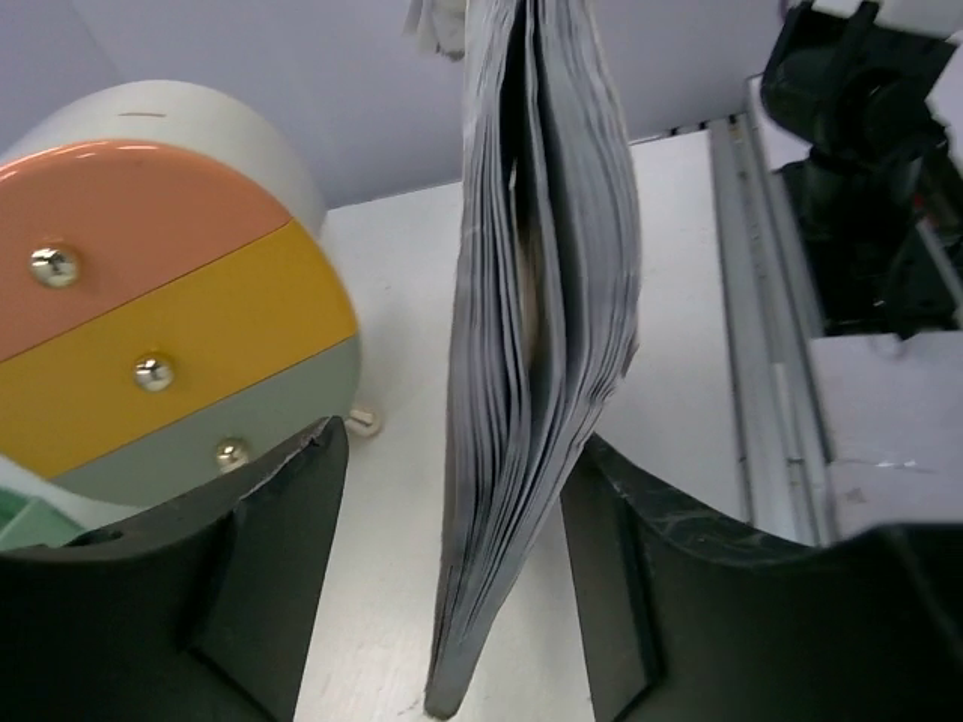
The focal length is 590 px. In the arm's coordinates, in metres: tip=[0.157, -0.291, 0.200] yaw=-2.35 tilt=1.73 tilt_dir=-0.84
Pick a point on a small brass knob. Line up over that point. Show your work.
Small brass knob: pixel (232, 455)
Where the gripper would land: (595, 698)
Error right in the picture ≈ -0.200 m
Error up in the picture ≈ 0.144 m
Picture right, in the arm's axes = (cos(yaw), sin(yaw)) = (cos(-2.35), sin(-2.35)) = (-0.703, -0.711)
Picture up, in the arm's axes = (-sin(yaw), cos(yaw)) = (0.711, -0.703)
Move = error right · picture right + error up · picture up = -0.200 · (-0.703, -0.711) + 0.144 · (0.711, -0.703) = (0.243, 0.041) m
New position = tip + move = (0.157, -0.291) + (0.243, 0.041) = (0.400, -0.250) m
Distance to move = √(0.243² + 0.041²) = 0.246 m
Lined up before moving (within 0.02 m)? 0.246 ≥ 0.02, so no
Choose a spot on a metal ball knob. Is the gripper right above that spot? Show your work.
Metal ball knob: pixel (54, 266)
Where the gripper would land: (595, 698)
Error right in the picture ≈ -0.201 m
Error up in the picture ≈ 0.143 m
Picture right, in the arm's axes = (cos(yaw), sin(yaw)) = (cos(-2.35), sin(-2.35)) = (-0.703, -0.711)
Picture up, in the arm's axes = (-sin(yaw), cos(yaw)) = (0.711, -0.703)
Move = error right · picture right + error up · picture up = -0.201 · (-0.703, -0.711) + 0.143 · (0.711, -0.703) = (0.243, 0.042) m
New position = tip + move = (0.157, -0.291) + (0.243, 0.042) = (0.400, -0.249) m
Distance to move = √(0.243² + 0.042²) = 0.247 m
Lined up (within 0.02 m)? 0.247 ≥ 0.02, so no
